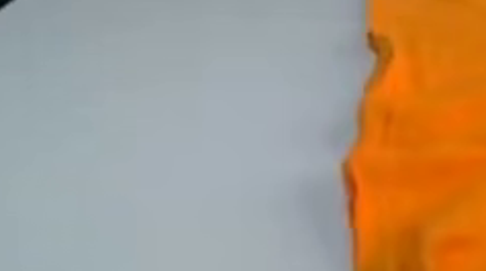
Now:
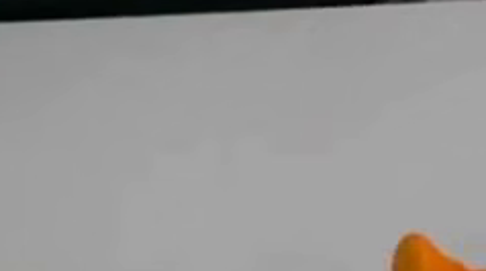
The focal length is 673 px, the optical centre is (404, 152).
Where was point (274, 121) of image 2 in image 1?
[330, 15]
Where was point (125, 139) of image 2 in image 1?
[233, 21]
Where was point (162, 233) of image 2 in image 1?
[257, 61]
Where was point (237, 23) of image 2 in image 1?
out of view
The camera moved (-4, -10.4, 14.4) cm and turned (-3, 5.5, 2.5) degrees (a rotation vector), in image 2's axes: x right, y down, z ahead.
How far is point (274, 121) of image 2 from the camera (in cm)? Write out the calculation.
Match in image 1: (330, 15)
Lens distortion: small
Without the rotation = (330, 15) rotated by (3, -5.5, -2.5) degrees = (255, -20)
Shift in y = -20 - 121 = -141 px
Pixels from centre = -20 - 152 = -172 px
Depth = (focal length · move down - pixels from centre · move ahead) / shift = (673 · (-10.4) - (-172) · 14.4) / (-141) = (-6999.2 - (-2476.8)) / (-141) = -4522.4 / (-141) = 32.1 cm
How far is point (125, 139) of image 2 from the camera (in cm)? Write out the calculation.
Match in image 1: (233, 21)
Lens distortion: small
Without the rotation = (233, 21) rotated by (3, -5.5, -2.5) degrees = (153, -11)
Shift in y = -11 - 139 = -150 px
Pixels from centre = -11 - 152 = -163 px
Depth = (focal length · move down - pixels from centre · move ahead) / shift = (673 · (-10.4) - (-163) · 14.4) / (-150) = (-6999.2 - (-2347.2)) / (-150) = -4652 / (-150) = 31.0 cm
